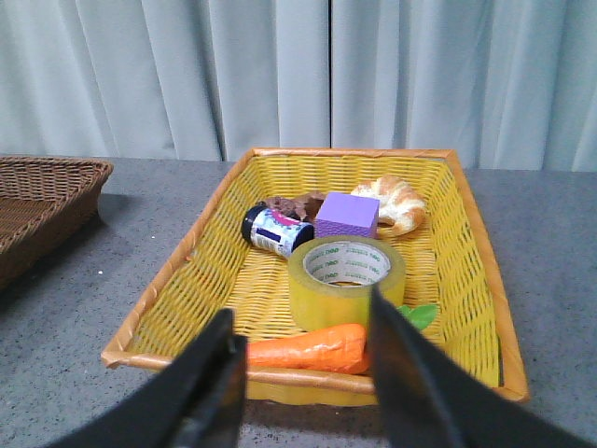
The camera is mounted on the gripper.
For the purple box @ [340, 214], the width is 2.5 inches.
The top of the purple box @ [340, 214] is 2.7 inches above the work surface.
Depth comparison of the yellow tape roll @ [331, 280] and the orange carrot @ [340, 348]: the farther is the yellow tape roll.
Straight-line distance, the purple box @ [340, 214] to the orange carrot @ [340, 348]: 7.4 inches.
